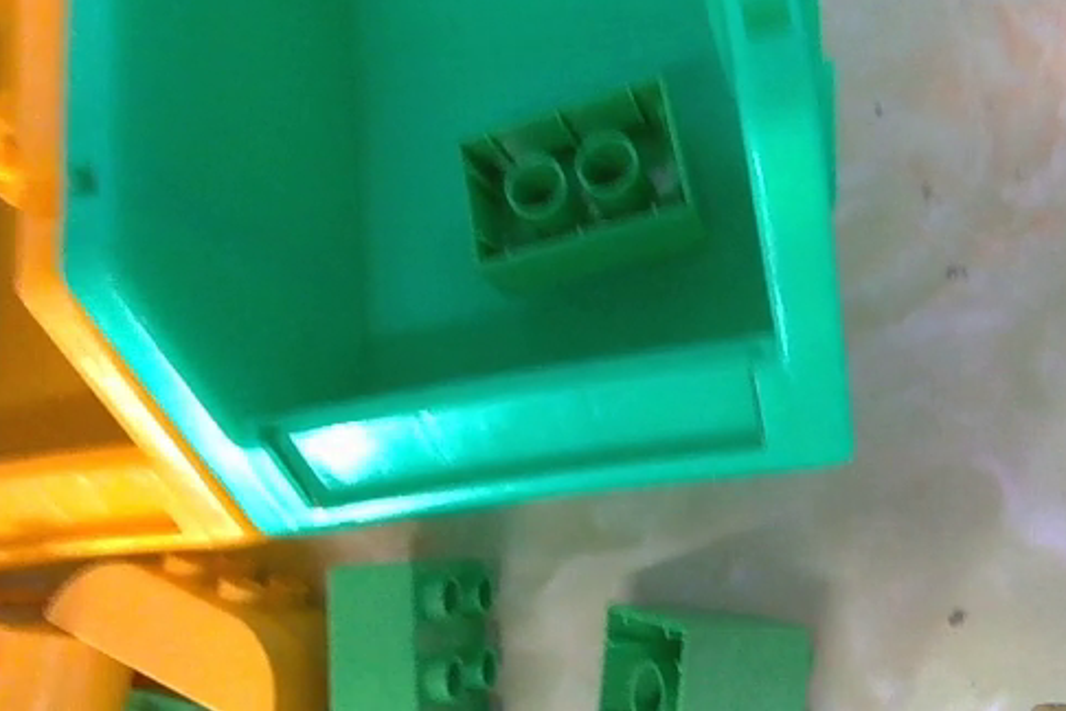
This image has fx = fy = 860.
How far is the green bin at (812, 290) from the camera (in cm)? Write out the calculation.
True span ≈ 12.4 cm
Edge pixels: (64, 215), (832, 215)
Span in pixels = 832 - 64 = 768 px
Depth = focal length * true span / span in pixels = 860 * 12.4 / 768 = 13.9 cm
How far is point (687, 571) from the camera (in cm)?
18.7
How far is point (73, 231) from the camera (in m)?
0.139
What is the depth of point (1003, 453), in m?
0.174
